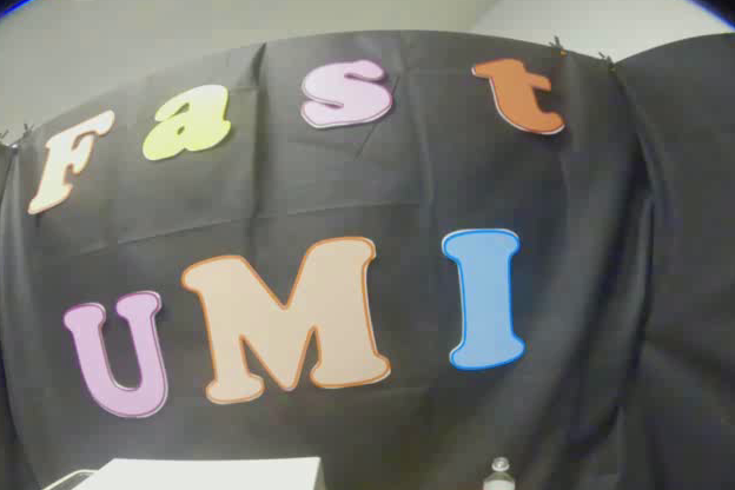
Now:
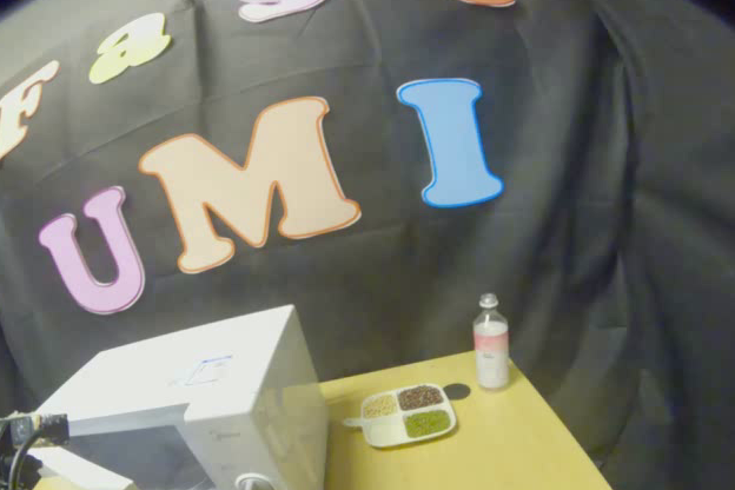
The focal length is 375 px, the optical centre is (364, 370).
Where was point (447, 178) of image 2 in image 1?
[474, 340]
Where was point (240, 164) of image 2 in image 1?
[283, 301]
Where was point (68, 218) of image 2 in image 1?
[98, 309]
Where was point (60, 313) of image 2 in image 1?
[72, 398]
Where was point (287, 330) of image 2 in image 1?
[316, 486]
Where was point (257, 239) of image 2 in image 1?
[288, 383]
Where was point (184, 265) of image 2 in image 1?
[211, 394]
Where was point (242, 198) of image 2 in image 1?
[279, 338]
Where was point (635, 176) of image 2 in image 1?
[646, 328]
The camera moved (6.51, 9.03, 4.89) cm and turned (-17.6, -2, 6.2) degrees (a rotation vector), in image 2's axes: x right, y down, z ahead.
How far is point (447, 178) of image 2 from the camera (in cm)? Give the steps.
In image 1: (474, 340)
Lens distortion: too large to triangulate
Estimated depth: about 56.3 cm
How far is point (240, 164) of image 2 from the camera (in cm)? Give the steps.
In image 1: (283, 301)
Lens distortion: too large to triangulate
Estimated depth: about 53.3 cm
